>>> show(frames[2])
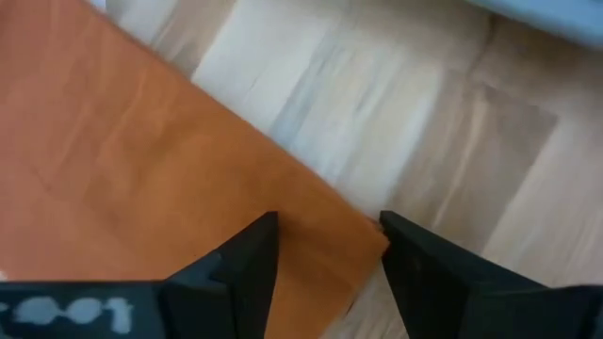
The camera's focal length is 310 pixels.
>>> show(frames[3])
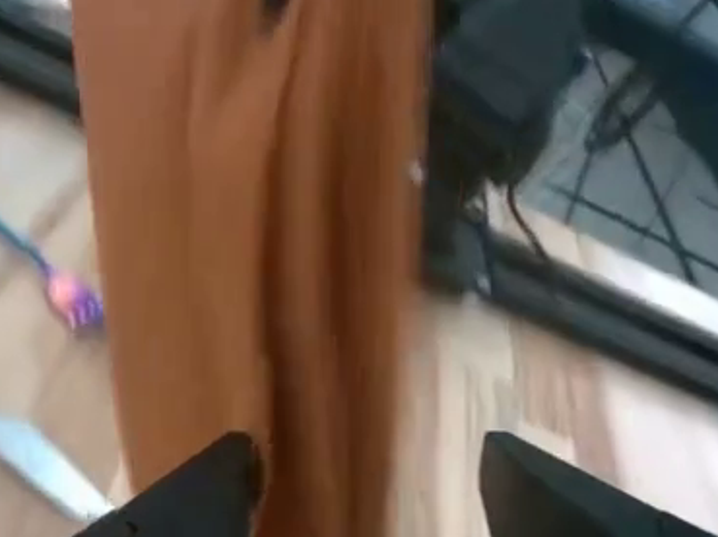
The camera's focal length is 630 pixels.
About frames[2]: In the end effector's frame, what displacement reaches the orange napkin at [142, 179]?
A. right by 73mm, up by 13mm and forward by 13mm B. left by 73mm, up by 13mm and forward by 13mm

B

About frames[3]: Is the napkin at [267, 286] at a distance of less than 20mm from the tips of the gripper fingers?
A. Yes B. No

B

